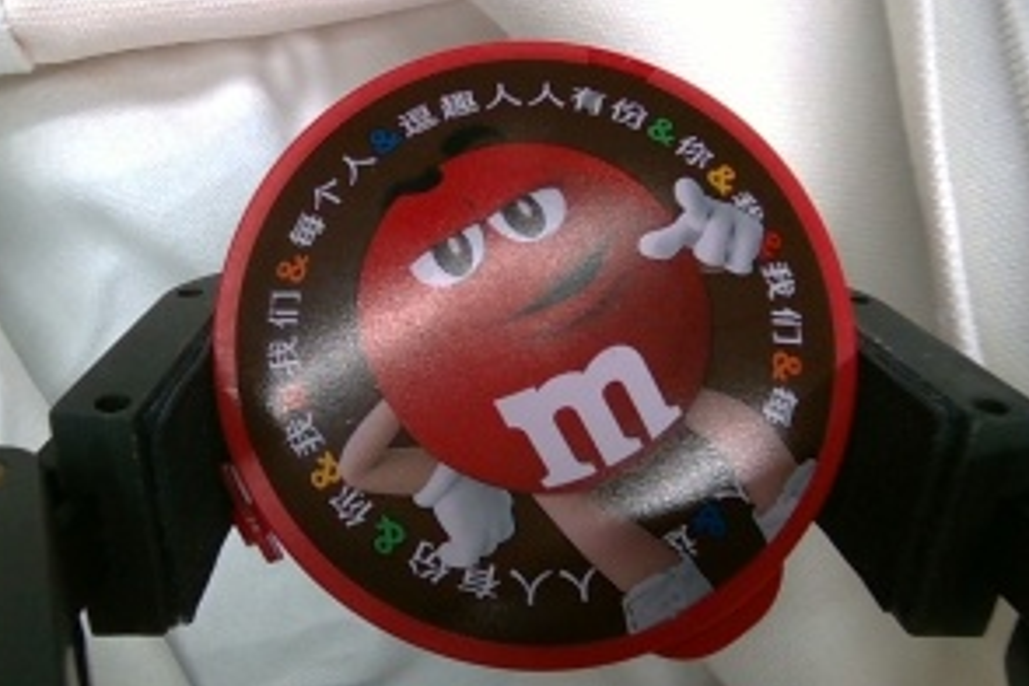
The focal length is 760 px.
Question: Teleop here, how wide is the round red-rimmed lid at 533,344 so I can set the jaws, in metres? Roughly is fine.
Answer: 0.07m or so.

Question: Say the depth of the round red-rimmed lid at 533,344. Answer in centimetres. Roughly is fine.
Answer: Estimated at 8cm.

